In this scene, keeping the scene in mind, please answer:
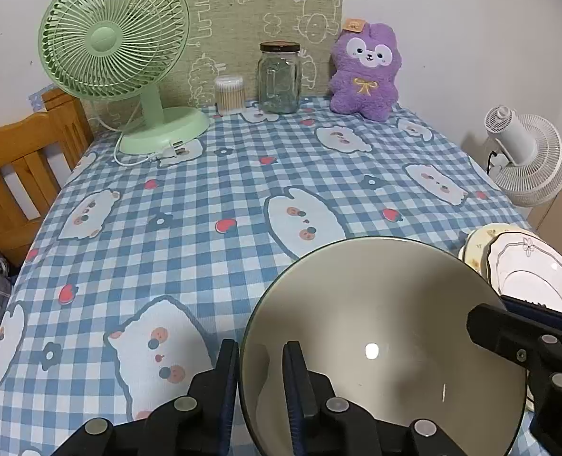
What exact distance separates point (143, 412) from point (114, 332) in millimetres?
76

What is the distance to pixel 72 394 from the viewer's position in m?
0.158

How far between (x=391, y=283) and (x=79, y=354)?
24.3 centimetres

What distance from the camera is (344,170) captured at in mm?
386

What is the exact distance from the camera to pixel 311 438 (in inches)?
2.48

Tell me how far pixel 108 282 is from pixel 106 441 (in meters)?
0.229

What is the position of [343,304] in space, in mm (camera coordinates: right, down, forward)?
(32, 38, 141)

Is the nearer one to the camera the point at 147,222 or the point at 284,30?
the point at 147,222

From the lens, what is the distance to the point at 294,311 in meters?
0.127

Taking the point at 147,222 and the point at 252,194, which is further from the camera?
the point at 252,194

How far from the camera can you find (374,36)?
478mm

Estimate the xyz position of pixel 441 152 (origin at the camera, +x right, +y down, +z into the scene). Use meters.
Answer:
(0.289, -0.146, 0.460)

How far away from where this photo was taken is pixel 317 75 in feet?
1.898

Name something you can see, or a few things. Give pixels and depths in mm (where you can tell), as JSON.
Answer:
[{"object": "wide beige bowl", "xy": [373, 345], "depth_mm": 141}, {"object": "glass jar", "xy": [279, 79]}, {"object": "cotton-swab tub", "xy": [231, 95], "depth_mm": 501}, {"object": "purple plush", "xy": [366, 74], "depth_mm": 487}, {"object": "green desk fan", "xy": [117, 36]}, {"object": "checked tablecloth", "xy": [207, 207], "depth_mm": 323}]

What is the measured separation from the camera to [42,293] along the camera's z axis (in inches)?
8.91

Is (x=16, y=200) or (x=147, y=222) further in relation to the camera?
(x=16, y=200)

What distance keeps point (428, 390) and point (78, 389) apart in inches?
9.74

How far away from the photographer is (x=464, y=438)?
84 mm
